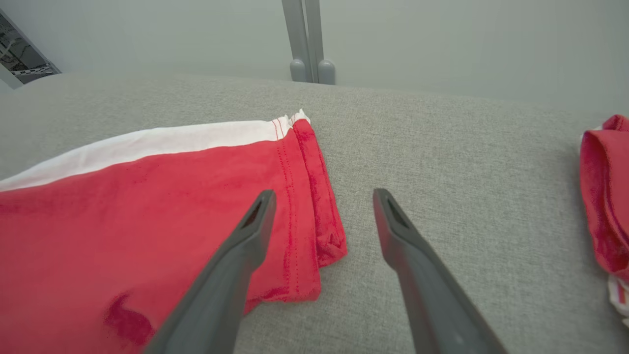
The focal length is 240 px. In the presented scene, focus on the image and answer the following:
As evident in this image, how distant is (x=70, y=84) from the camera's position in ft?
1.171

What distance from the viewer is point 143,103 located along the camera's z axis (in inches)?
11.38

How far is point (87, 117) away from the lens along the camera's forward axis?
11.11 inches

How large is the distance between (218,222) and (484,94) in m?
0.591

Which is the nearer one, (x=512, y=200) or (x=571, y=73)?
(x=512, y=200)

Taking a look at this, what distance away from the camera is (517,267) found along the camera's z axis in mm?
140

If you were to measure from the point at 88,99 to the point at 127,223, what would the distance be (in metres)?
0.271

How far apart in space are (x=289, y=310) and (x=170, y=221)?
9.9 cm

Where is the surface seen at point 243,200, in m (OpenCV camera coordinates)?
(-0.049, 0.017, 0.170)

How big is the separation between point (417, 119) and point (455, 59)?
13.81 inches

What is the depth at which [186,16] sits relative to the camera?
566 millimetres

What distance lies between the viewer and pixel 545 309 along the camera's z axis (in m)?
0.125

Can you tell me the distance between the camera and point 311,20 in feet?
1.636

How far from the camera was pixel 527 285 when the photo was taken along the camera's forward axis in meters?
0.133

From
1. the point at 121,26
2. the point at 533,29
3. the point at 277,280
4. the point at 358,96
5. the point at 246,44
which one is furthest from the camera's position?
the point at 121,26

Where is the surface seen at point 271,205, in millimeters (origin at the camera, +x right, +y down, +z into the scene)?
(-17, 12, 100)

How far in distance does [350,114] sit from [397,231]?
0.595ft

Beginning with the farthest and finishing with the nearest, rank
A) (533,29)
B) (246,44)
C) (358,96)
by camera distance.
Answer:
(246,44)
(533,29)
(358,96)

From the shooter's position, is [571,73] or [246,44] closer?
[571,73]

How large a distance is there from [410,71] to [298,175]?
0.462 metres

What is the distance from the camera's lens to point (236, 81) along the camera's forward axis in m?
0.315

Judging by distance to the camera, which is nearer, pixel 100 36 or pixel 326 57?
pixel 326 57

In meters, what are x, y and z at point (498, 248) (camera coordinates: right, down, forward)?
(0.115, 0.045, 0.147)
